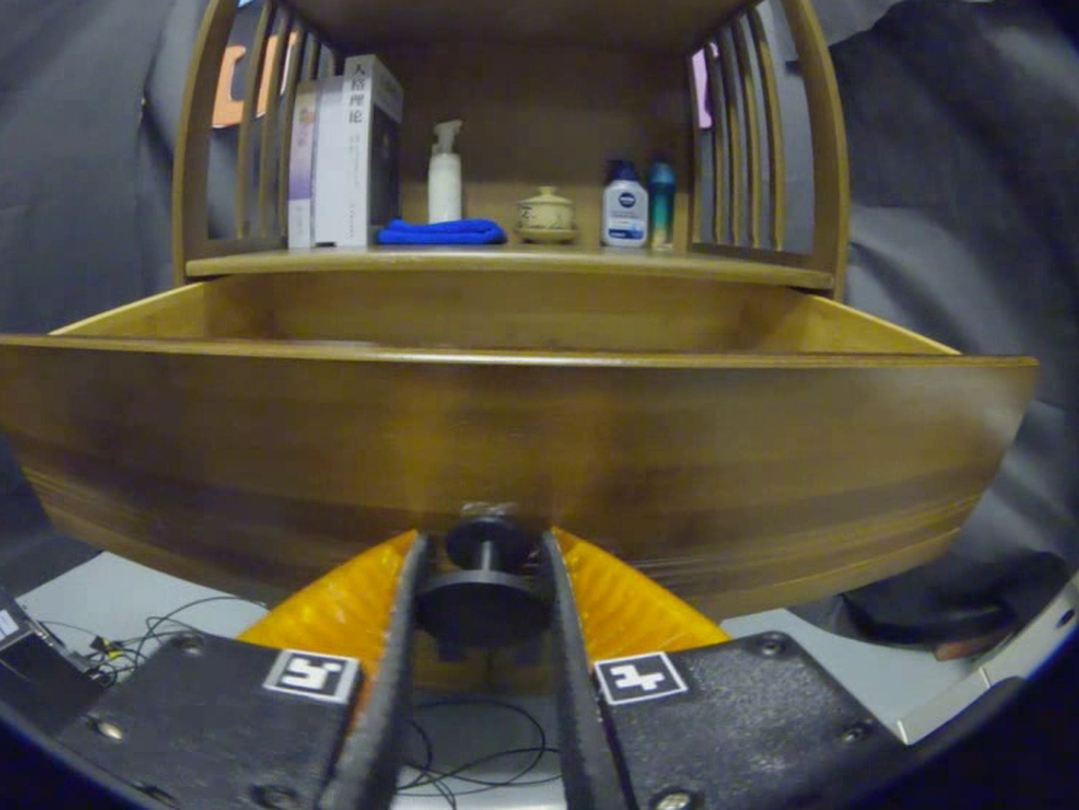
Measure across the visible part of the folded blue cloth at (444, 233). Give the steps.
True size ≈ 14.5 cm
Endpoints: (377, 233), (505, 233)
Size in pixels = 505 − 377 = 128 px
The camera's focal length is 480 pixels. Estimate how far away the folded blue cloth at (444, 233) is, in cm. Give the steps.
Depth = focal length × true size ÷ size in pixels = 480 × 14.5 ÷ 128 = 54.4 cm
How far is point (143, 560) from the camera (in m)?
0.166
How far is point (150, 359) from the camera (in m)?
0.129
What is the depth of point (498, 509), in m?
0.141
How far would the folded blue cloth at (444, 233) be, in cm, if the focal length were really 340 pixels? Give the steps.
Depth = focal length × true size ÷ size in pixels = 340 × 14.5 ÷ 128 = 38.5 cm
